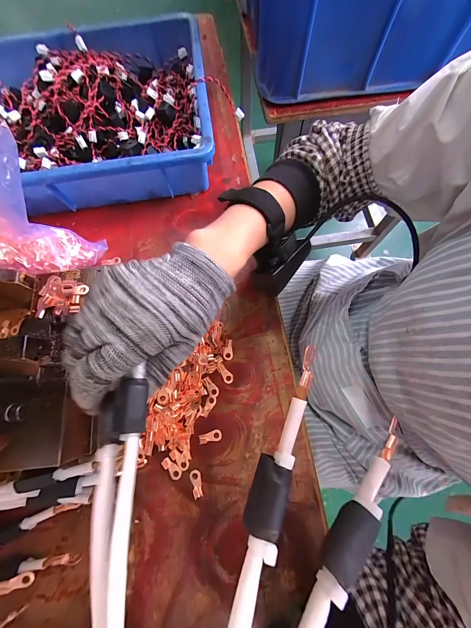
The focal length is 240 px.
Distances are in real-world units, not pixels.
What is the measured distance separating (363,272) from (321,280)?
82mm

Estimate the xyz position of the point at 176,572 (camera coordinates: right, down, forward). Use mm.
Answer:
(-58, 258, 239)

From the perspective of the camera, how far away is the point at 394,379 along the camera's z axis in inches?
9.31

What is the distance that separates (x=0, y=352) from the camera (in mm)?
205

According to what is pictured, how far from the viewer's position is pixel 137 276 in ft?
0.529

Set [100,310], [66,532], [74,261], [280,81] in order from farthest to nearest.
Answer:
[280,81] → [74,261] → [66,532] → [100,310]

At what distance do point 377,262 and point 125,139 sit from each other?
1.522 ft

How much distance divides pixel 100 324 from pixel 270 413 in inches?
8.09

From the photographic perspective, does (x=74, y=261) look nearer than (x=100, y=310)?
No

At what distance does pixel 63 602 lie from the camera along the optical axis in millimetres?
234

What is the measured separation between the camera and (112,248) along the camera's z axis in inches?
13.68

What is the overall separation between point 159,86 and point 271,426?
20.20 inches

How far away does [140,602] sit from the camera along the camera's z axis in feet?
0.766

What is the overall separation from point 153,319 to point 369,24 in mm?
565

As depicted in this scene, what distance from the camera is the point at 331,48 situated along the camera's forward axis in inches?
15.05

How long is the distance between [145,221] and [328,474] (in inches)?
18.63

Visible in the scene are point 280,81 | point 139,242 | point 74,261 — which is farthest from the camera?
point 280,81

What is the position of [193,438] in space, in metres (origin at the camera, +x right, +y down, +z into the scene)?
(-0.047, 0.139, 0.266)

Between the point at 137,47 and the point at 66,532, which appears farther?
the point at 137,47

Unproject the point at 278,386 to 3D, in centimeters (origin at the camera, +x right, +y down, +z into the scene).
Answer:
(5.1, 8.5, 28.1)

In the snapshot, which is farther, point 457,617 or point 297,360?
point 297,360

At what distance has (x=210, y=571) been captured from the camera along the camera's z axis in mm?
238

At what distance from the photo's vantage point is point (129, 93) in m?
0.348
